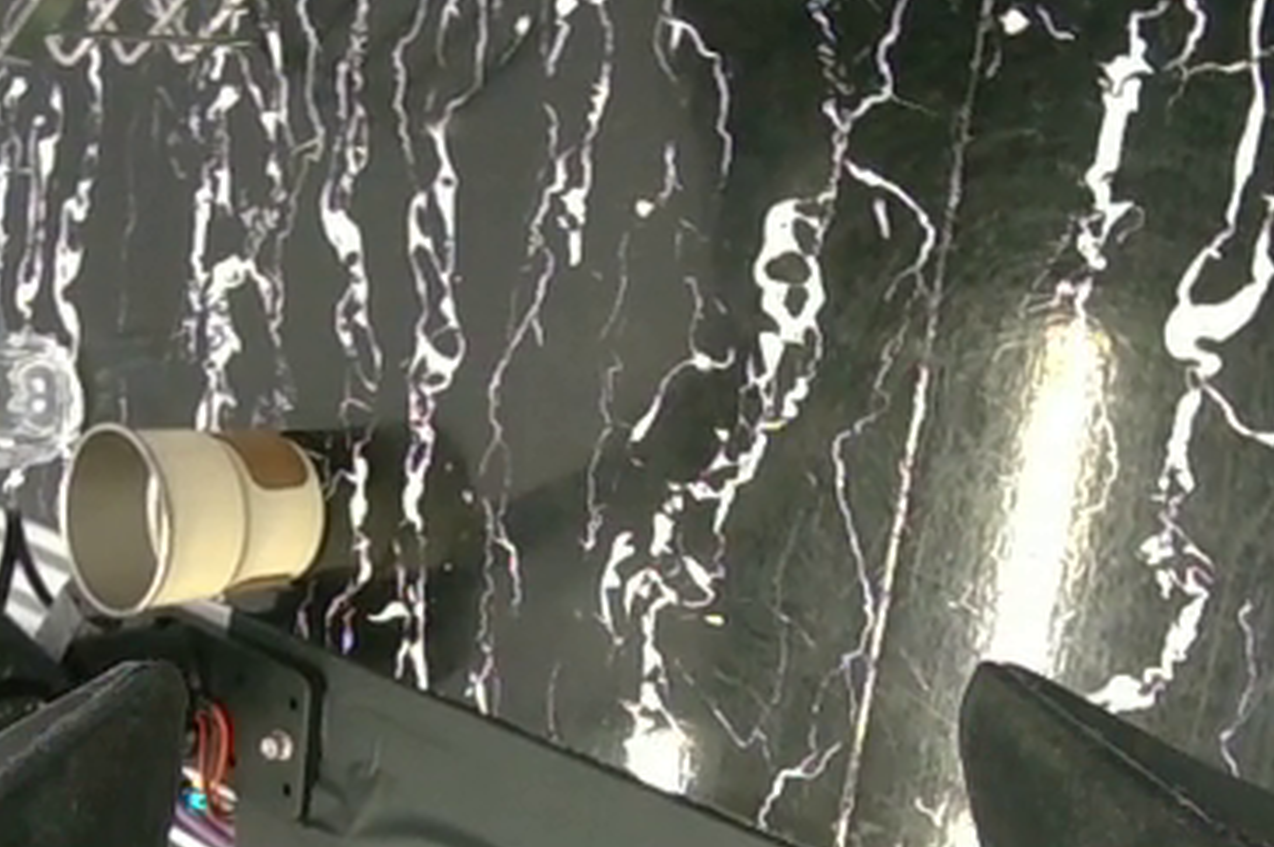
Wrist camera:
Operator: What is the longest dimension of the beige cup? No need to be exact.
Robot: About 4 in.
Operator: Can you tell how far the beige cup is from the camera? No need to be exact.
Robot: About 21 in.
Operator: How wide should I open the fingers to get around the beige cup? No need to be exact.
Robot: About 3 in.
